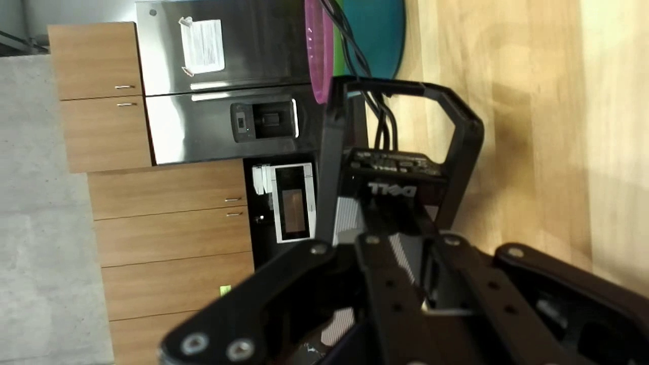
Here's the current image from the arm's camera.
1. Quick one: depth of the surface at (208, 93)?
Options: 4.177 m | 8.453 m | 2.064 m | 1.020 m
2.064 m
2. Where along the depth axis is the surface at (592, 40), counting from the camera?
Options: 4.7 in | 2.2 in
4.7 in
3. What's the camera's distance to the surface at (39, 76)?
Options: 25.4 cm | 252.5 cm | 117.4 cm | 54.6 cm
252.5 cm
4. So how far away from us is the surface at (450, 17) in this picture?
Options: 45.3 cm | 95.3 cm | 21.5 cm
21.5 cm
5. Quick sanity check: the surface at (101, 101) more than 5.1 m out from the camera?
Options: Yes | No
No
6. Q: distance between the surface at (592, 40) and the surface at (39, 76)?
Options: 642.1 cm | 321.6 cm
321.6 cm
